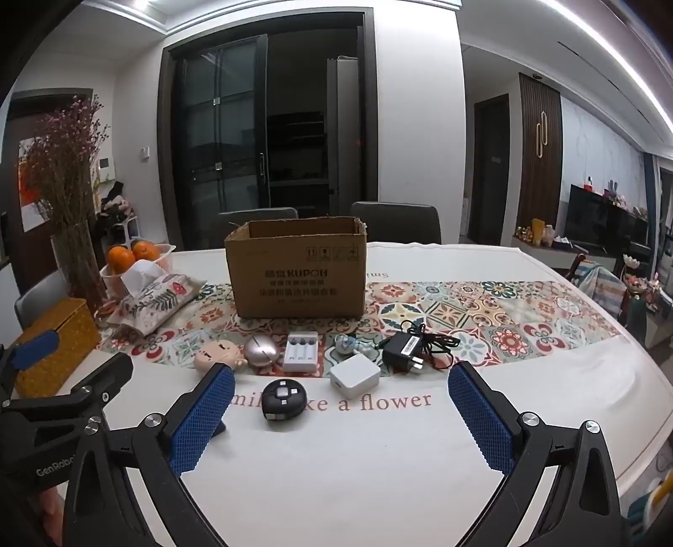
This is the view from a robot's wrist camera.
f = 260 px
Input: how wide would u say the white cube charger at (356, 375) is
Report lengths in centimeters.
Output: 5.9 centimeters
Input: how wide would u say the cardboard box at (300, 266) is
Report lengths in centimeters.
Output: 22.3 centimeters
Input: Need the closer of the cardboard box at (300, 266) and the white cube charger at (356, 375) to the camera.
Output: the white cube charger
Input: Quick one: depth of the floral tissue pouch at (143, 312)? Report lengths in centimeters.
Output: 37.8 centimeters
